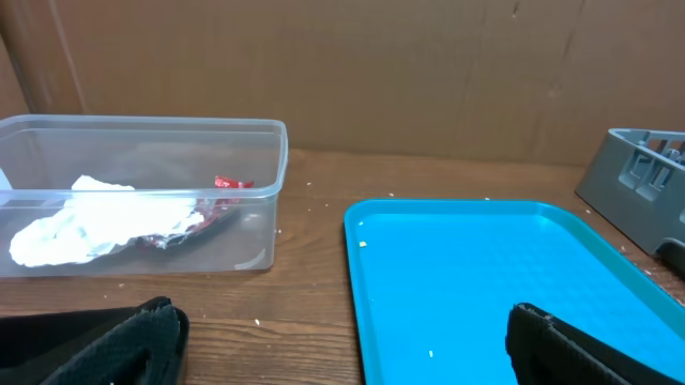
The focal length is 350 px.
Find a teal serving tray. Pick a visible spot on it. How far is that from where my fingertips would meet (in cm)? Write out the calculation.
Where the fingertips would meet: pixel (340, 316), depth ~ 9.5 cm
Teal serving tray: pixel (482, 279), depth ~ 35.1 cm
Forward = object depth - fingertip depth = 35.1 - 9.5 = 25.6 cm
Right of the fingertips ~ 14.0 cm
Down from the fingertips ~ 5.3 cm
Distance = sqrt(forward**2 + right**2 + down**2) = sqrt(25.6**2 + 14.0**2 + 5.3**2) = 29.7 cm
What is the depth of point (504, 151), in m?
0.615
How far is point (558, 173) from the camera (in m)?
0.598
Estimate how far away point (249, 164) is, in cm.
43.6
